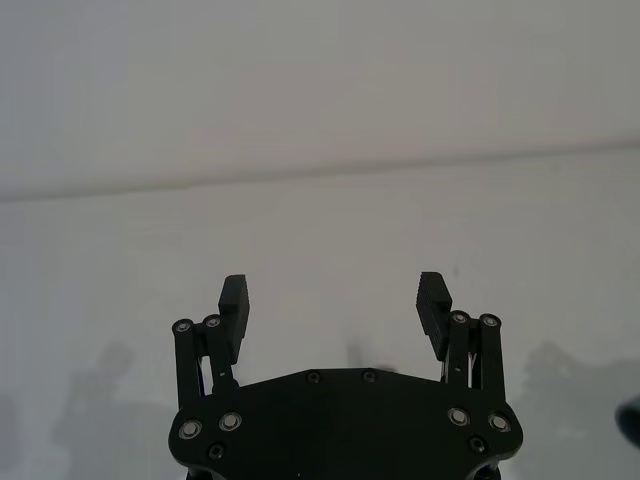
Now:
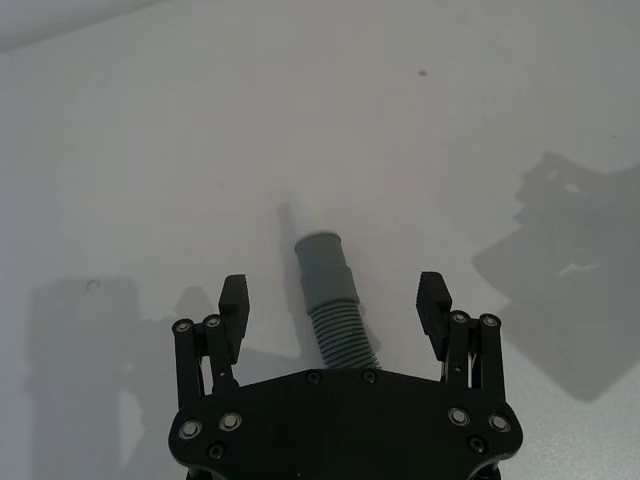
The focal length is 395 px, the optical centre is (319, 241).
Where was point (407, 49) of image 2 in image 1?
[453, 252]
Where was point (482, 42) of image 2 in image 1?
[505, 257]
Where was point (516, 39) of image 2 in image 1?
[529, 259]
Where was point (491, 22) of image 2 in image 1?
[512, 244]
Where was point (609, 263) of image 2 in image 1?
[605, 442]
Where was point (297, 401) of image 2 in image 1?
on the gripper
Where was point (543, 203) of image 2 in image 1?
[551, 384]
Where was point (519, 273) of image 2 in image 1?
[535, 436]
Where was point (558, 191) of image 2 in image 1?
[562, 377]
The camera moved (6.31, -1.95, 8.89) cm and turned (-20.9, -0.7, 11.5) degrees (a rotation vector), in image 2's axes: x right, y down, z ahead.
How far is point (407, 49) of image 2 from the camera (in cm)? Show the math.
Match in image 1: (453, 252)
Lens distortion: small
With the camera's turn undone = (453, 252) rotated by (20.9, 0.7, -11.5) degrees = (453, 73)
Shift in x = 453 - 407 = 46 px
Pixels from centre = 453 - 319 = 134 px
Depth = (focal length * move right - pixels from centre * move ahead) / shift = (395 * 6.31 - 134 * 8.89) / 46 = (2492.45 - 1191.26) / 46 = 1301.19 / 46 = 28.3 cm
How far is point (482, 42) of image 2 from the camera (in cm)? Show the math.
Match in image 1: (505, 257)
Lens distortion: small
With the camera's turn undone = (505, 257) rotated by (20.9, 0.7, -11.5) degrees = (509, 66)
Shift in x = 509 - 482 = 27 px
Pixels from centre = 509 - 319 = 190 px
Depth = (focal length * move right - pixels from centre * move ahead) / shift = (395 * 6.31 - 190 * 8.89) / 27 = (2492.45 - 1689.1) / 27 = 803.35 / 27 = 29.8 cm
